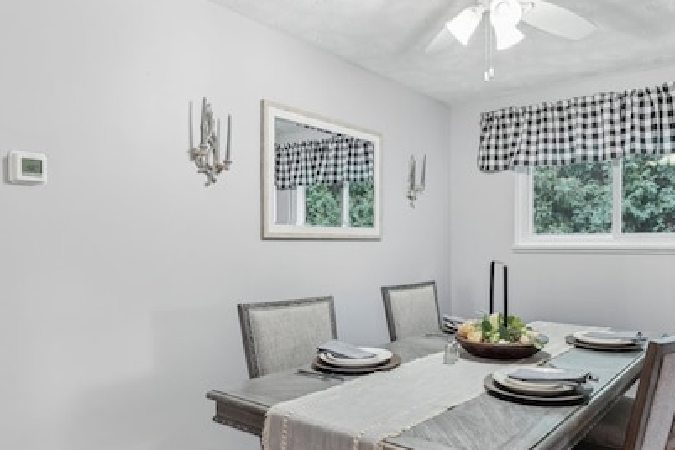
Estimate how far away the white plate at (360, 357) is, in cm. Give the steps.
Edge pixels: (316, 359), (394, 357)
Real span ≈ 27.8 cm
Span in the image = √((394 - 316)² + (359 - 357)²) = 78 px
Focal length ≈ 530 px
Distance = focal length × real span / span in the image = 530 × 27.8 / 78 = 188.9 cm
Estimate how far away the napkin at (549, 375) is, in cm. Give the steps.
Edge pixels: (507, 374), (589, 374)
Real span ≈ 24.5 cm
Span in the image = 589 - 507 = 82 px
Distance = focal length × real span / span in the image = 530 × 24.5 / 82 = 158.4 cm
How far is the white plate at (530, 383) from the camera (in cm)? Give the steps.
Edge pixels: (489, 380), (584, 386)
Real span ≈ 27.6 cm
Span in the image = √((584 - 489)² + (386 - 380)²) = 95 px
Distance = focal length × real span / span in the image = 530 × 27.6 / 95 = 154.0 cm
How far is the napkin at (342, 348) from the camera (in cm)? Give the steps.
Edge pixels: (322, 343), (371, 357)
Real span ≈ 18.8 cm
Span in the image = √((371 - 322)² + (357 - 343)²) = 51 px
Distance = focal length × real span / span in the image = 530 × 18.8 / 51 = 195.4 cm
